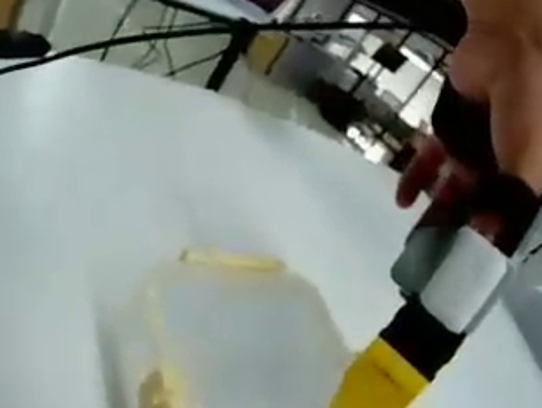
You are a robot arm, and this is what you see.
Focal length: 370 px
How much farther the spot at column 20, row 204 is than the spot at column 133, row 356 from the camera: 0.03 m.
The actual distance between the spot at column 399, row 400 and the spot at column 355, row 212 is close to 0.46 m.
From the viewpoint of this photo, the spot at column 324, row 81 is 5.18 m away.
Between the spot at column 144, row 254 and the spot at column 355, row 212, the greater distance from the camera belongs to the spot at column 355, row 212.
Seen from the camera, the spot at column 18, row 359 lies at a depth of 0.14 m.
